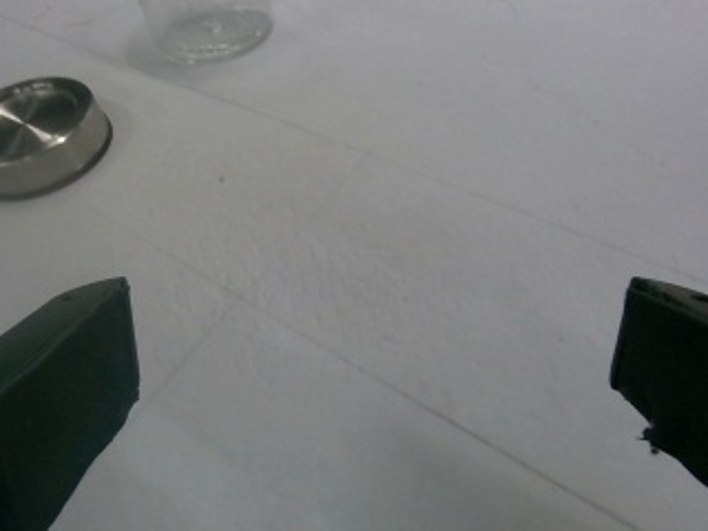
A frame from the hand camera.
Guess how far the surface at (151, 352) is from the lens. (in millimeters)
around 173 millimeters

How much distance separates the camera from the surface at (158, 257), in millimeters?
around 199 millimeters

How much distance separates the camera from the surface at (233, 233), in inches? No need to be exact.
around 8 inches

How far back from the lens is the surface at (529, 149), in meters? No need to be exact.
around 0.23 meters

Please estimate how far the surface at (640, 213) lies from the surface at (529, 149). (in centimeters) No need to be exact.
around 5 centimeters

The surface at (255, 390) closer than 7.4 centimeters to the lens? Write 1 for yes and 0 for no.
0

